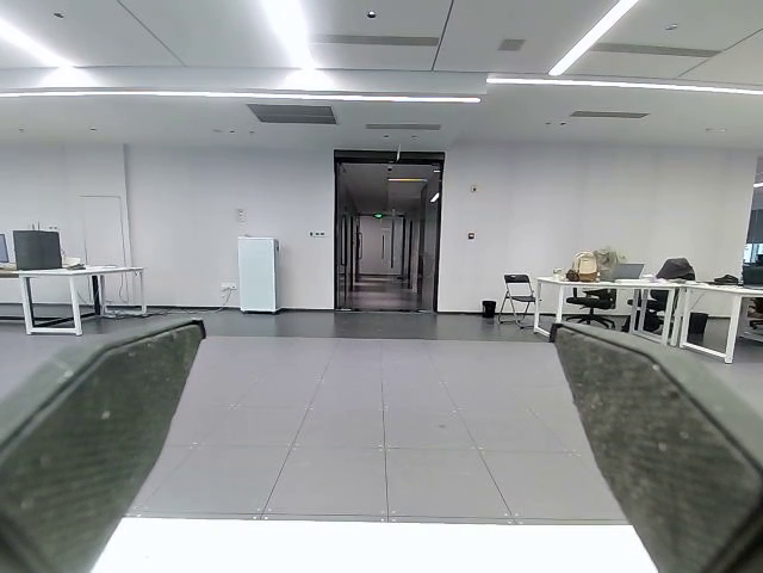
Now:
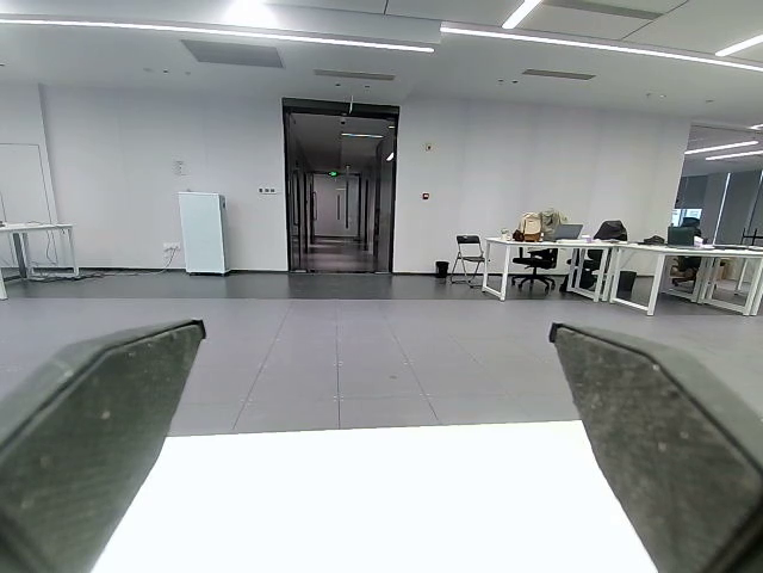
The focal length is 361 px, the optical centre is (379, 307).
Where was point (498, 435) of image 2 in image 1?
[594, 545]
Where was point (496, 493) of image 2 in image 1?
out of view
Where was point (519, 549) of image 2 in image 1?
out of view
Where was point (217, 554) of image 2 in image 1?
out of view
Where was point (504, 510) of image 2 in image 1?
out of view
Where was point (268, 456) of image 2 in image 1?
[333, 558]
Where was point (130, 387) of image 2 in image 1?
on the gripper
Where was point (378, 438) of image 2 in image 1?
[452, 541]
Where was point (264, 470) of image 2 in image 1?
out of view
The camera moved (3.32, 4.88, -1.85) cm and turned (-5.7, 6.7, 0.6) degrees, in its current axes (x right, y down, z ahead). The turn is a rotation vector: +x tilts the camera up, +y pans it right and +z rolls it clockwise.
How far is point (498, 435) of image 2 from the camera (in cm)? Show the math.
In image 1: (594, 545)
Lens distortion: small
Without the rotation = (594, 545) rotated by (5.7, -6.7, -0.6) degrees = (533, 483)
Disparity in y = 483 - 435 = 48 px
Pixels from centre = 483 - 307 = 176 px
Depth = (focal length * move down - pixels from centre * move ahead) / disparity = (361 * 4.88 - 176 * (-1.85)) / 48 = (1761.68 - (-325.6)) / 48 = 2087.28 / 48 = 43.5 cm
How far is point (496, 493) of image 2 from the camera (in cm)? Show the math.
In image 1: out of view, so can't triangulate
Estimated depth ≈ 34.0 cm
